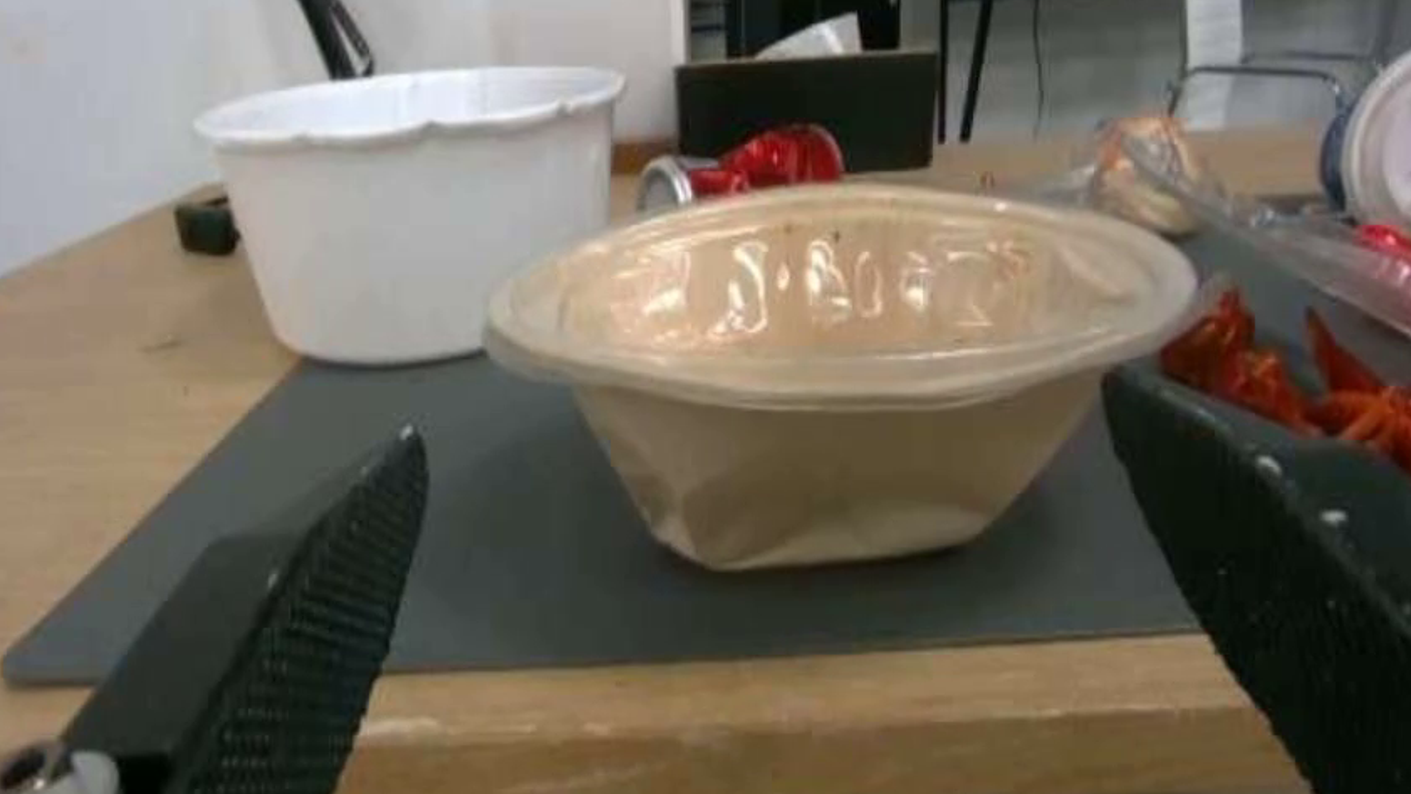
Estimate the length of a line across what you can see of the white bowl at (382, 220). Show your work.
Physical size ≈ 18.5 cm
Edge pixels: (242, 236), (609, 195)
Apparent size = sqrt((609 - 242)^2 + (236 - 195)^2) = 369 px
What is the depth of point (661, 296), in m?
0.30
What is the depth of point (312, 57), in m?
0.79
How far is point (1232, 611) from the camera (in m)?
0.09
